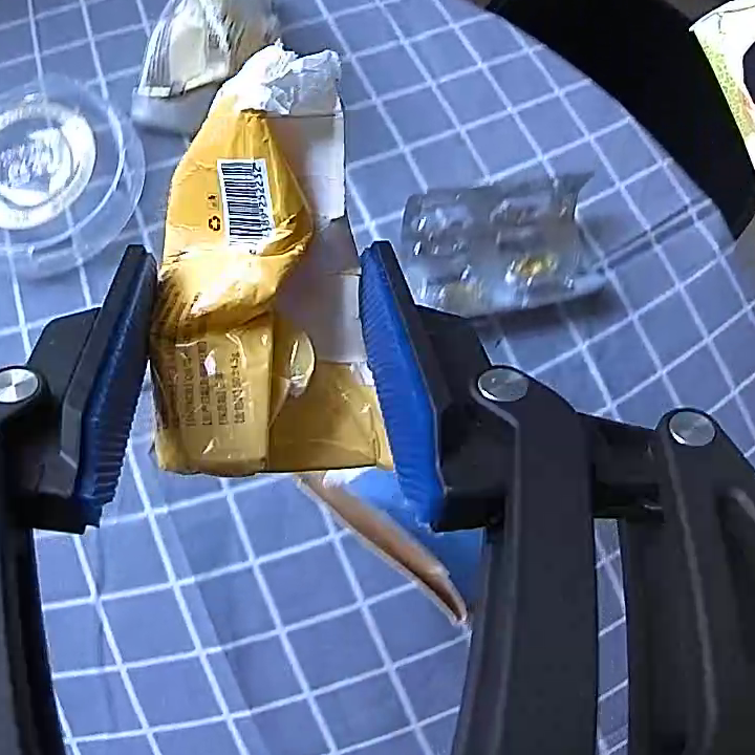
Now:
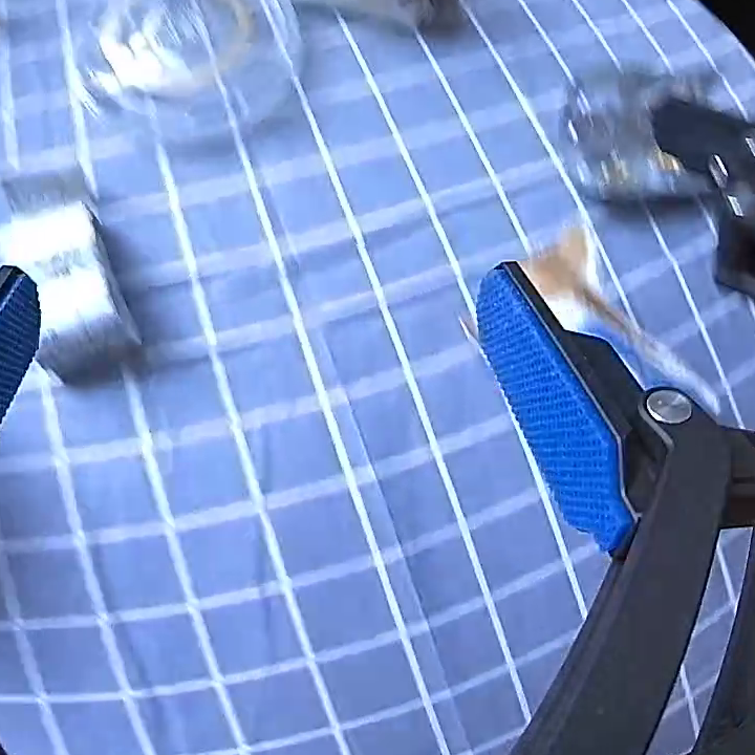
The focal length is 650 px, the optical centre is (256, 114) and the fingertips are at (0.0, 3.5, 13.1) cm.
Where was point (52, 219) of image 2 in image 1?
out of view
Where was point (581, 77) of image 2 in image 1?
[433, 188]
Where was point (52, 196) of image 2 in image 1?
out of view
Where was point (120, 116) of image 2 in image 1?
out of view
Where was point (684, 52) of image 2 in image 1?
[562, 143]
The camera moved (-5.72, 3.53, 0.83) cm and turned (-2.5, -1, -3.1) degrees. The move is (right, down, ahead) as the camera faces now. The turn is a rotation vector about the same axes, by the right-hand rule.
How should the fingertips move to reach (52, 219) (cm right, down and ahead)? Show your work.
Match in image 1: out of view, so can't triangulate
Estimated depth ~ 19.2 cm
Right of the camera ~ -6.3 cm
Down from the camera ~ 3.2 cm
From the fingertips = (right, down, depth) - fingertips = (-6.3, 3.2, 19.2) - (0.0, 3.5, 13.1) = (-6.3, -0.3, 6.1) cm
Would the fingertips close on that exact spot? no
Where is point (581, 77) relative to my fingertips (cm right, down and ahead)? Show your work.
Match in image 1: (433, 188)
Lens distortion: too large to triangulate
Estimated depth ~ 22.0 cm
Right of the camera ~ 12.1 cm
Down from the camera ~ -1.4 cm
From the fingertips = (right, down, depth) - fingertips = (12.1, -1.4, 22.0) - (0.0, 3.5, 13.1) = (12.1, -4.9, 8.9) cm
Would the fingertips close on that exact spot? no
